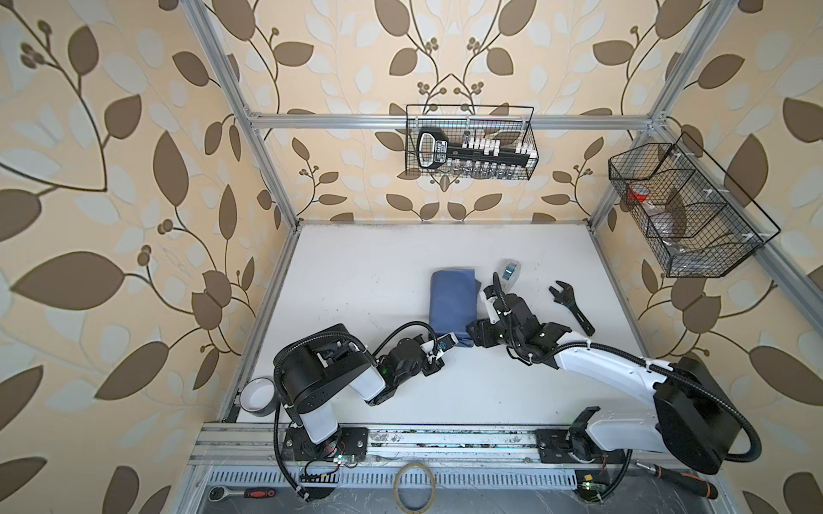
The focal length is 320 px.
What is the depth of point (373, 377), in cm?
61.0
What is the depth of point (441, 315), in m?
0.904
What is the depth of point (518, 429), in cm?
78.2
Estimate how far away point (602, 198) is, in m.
1.167
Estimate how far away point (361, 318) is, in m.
0.978
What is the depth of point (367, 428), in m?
0.789
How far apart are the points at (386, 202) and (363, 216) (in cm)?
12.1
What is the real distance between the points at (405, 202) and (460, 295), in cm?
44.3
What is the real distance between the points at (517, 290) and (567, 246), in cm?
28.0
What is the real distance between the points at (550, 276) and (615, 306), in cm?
21.1
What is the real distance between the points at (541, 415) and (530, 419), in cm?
3.4
